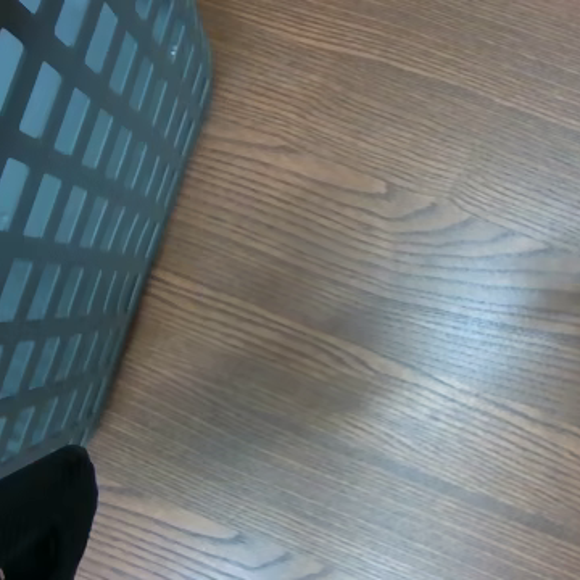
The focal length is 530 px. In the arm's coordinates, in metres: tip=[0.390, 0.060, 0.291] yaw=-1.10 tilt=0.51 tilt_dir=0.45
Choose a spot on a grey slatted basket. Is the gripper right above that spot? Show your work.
Grey slatted basket: pixel (20, 137)
Going straight down, the gripper lands at: (353, 358)
Gap right in the image ~ -0.119 m
Gap up in the image ~ 0.091 m
Image right, in the arm's axes = (cos(yaw), sin(yaw)) = (cos(-1.10), sin(-1.10)) = (0.454, -0.891)
Image up, in the arm's axes = (-sin(yaw), cos(yaw)) = (0.891, 0.454)
Move = gap right * image right + gap up * image up = -0.119 * (0.454, -0.891) + 0.091 * (0.891, 0.454) = (0.027, 0.147) m
Target = tip + move = (0.390, 0.060) + (0.027, 0.147) = (0.417, 0.207) m
Length of the move = sqrt(0.027**2 + 0.147**2) = 0.149 m
Lined up (within 0.02 m)? 0.149 >= 0.02, so no
